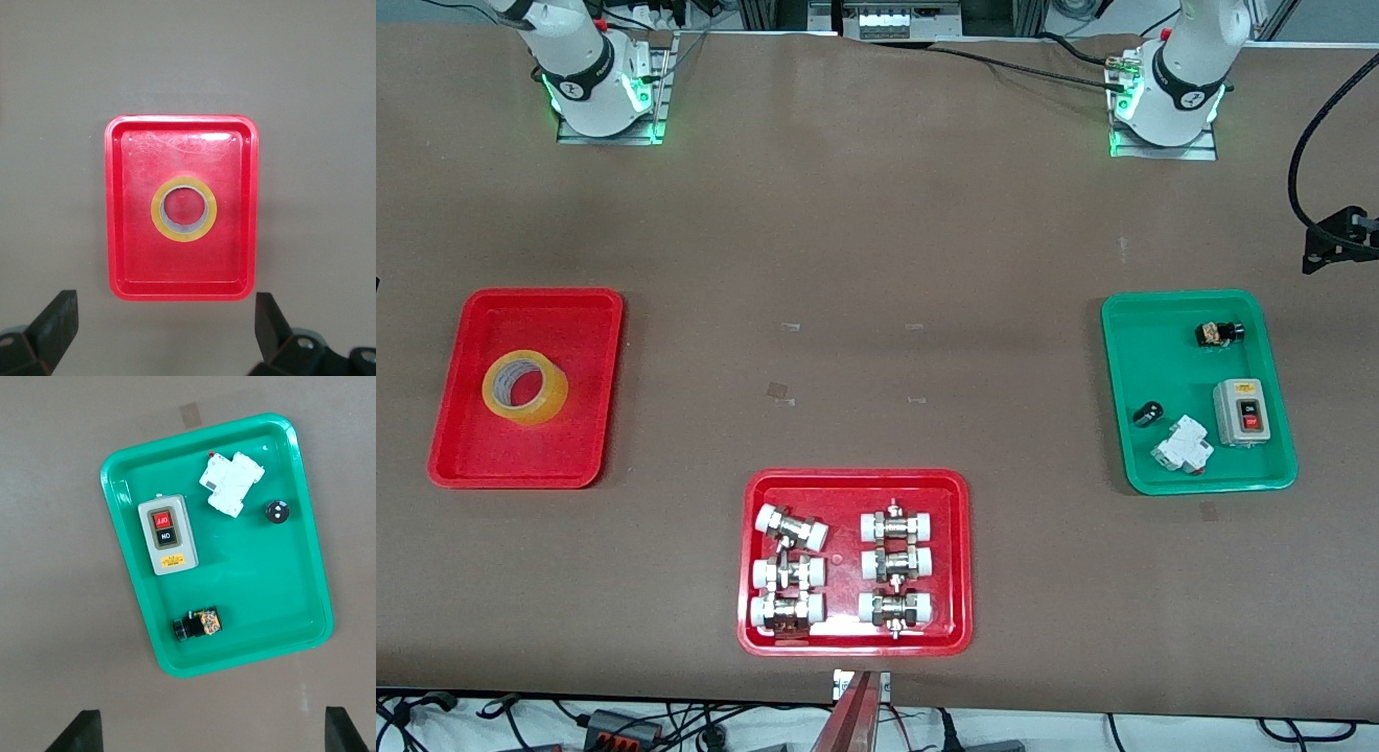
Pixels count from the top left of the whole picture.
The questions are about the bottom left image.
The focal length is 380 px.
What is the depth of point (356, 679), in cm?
60.0
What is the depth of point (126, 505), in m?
0.516
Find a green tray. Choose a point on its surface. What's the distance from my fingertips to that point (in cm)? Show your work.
Where the fingertips would meet: pixel (215, 715), depth ≈ 16.4 cm
Green tray: pixel (285, 617), depth ≈ 57.2 cm
Forward = object depth − fingertip depth = 57.2 − 16.4 = 40.8 cm
Right of the fingertips ≈ 8.0 cm
Down from the fingertips ≈ 0.6 cm
Total distance = √(forward² + right² + down²) = √(40.8² + 8.0² + 0.6²) = 41.6 cm
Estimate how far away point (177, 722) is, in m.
0.610
